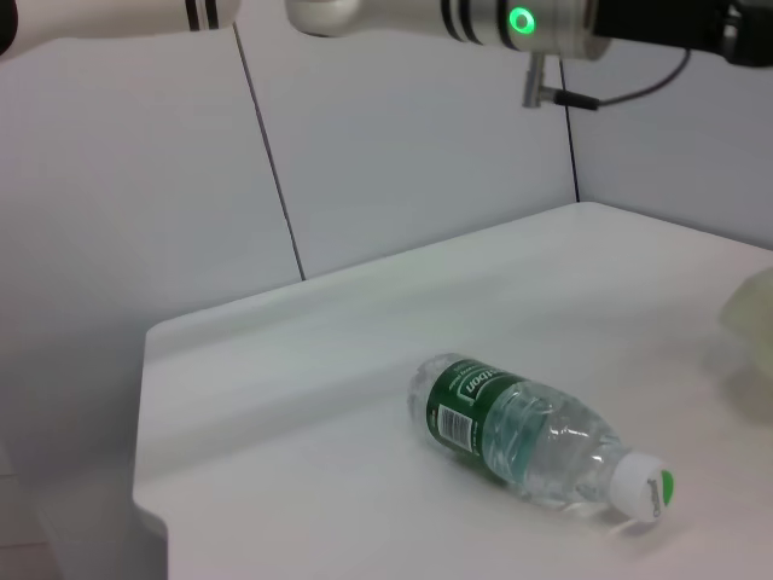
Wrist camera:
The span of the bottle near (524, 429) from edge to edge is 60 mm.
The bottle near (524, 429) sits 407 mm from the camera.
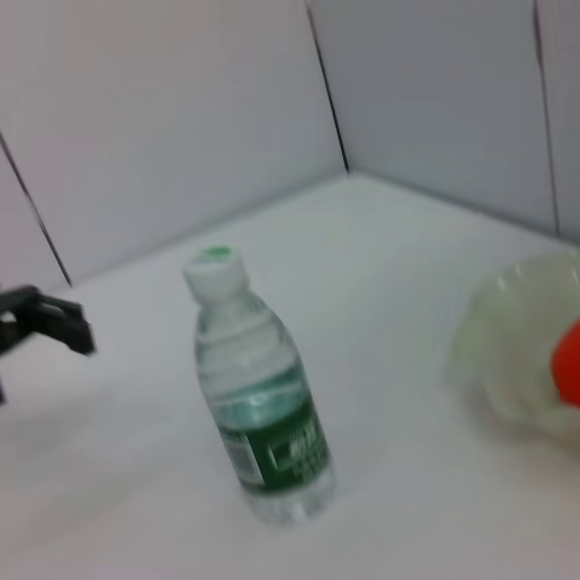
The bottle sits 406 mm from the camera.
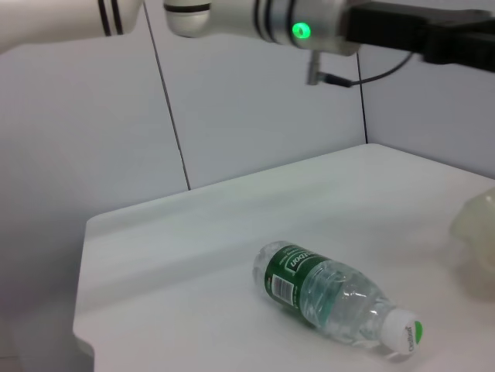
The bottle sits 389 mm from the camera.
